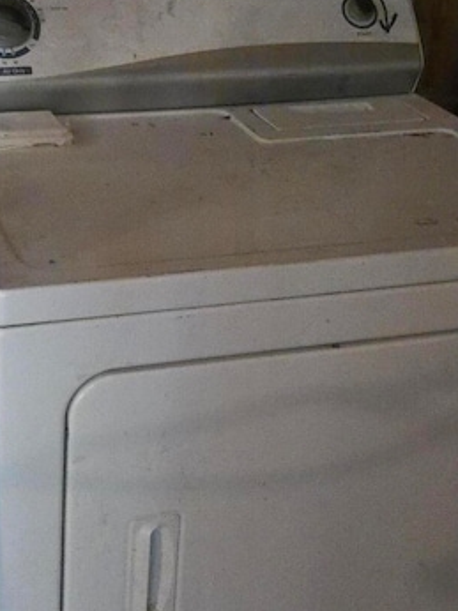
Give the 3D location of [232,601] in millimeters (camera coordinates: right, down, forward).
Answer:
(2, 346, 1402)

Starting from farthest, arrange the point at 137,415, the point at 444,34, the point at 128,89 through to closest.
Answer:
the point at 444,34, the point at 128,89, the point at 137,415

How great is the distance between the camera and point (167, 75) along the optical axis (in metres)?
1.71

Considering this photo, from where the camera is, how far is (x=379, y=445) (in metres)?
1.39

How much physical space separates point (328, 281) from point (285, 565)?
363mm

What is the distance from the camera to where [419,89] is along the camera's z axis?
2.44 metres

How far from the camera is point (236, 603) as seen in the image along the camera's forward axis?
141 centimetres

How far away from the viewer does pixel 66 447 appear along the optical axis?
124 cm

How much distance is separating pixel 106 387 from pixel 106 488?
122 mm

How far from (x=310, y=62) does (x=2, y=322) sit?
853 mm

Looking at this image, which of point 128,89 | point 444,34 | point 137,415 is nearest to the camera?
point 137,415

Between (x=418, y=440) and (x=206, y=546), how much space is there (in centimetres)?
28

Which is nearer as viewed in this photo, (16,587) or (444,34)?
(16,587)

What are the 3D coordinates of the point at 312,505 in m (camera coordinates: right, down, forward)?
(0.09, 0.23, 1.39)

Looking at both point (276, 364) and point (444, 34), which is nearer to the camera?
point (276, 364)

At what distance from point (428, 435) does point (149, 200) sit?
0.43m

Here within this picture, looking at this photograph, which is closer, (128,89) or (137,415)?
(137,415)

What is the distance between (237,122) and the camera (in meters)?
1.69

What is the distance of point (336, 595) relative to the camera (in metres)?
1.46

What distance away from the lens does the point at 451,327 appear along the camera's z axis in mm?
1365

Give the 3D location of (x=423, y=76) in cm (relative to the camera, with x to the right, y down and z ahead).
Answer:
(40, -47, 243)

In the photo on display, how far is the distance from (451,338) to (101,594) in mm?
491

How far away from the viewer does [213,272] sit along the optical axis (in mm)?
1216
